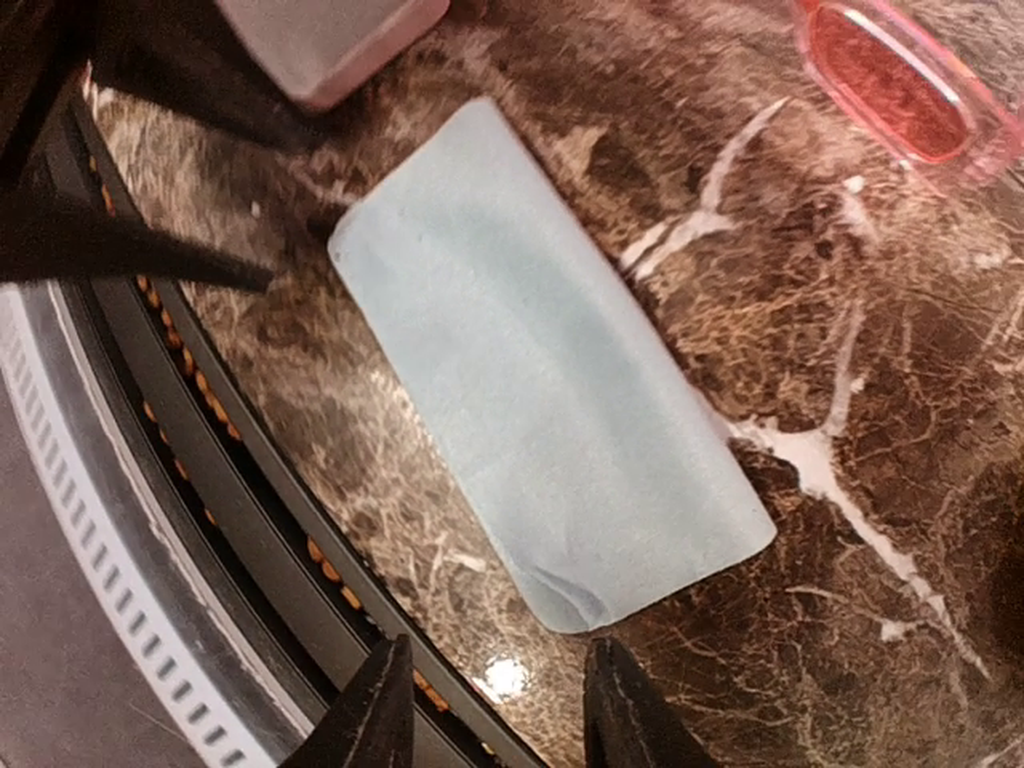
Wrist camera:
1. Figure out whether the light blue cloth at (x=610, y=496) or the pink case at (x=317, y=48) is nearer the camera. Use a full sentence.
The pink case at (x=317, y=48) and the light blue cloth at (x=610, y=496) differ in depth, and the closer of them is the light blue cloth.
2. The light blue cloth at (x=610, y=496): how wide? Use a full sentence.
From the image, the width of the light blue cloth at (x=610, y=496) is estimated at 0.064 meters.
